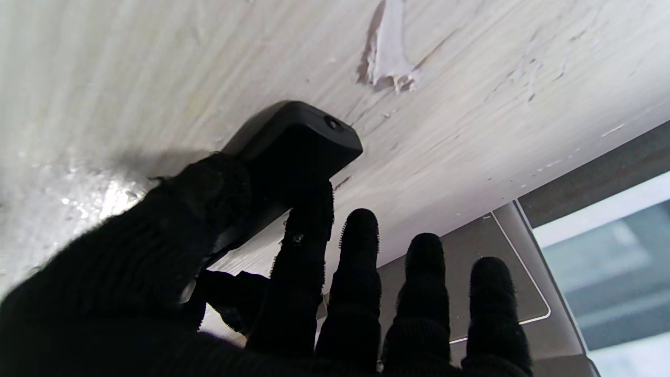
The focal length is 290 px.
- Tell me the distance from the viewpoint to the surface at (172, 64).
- 69mm
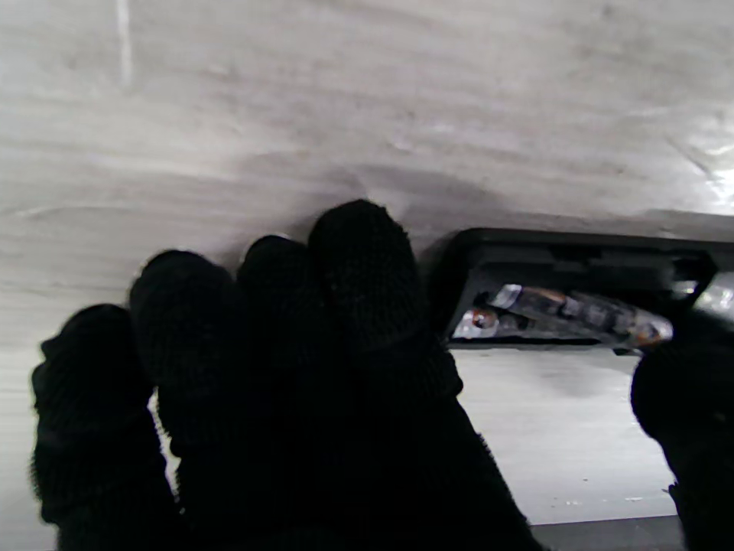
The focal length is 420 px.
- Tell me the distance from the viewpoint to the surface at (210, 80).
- 61mm
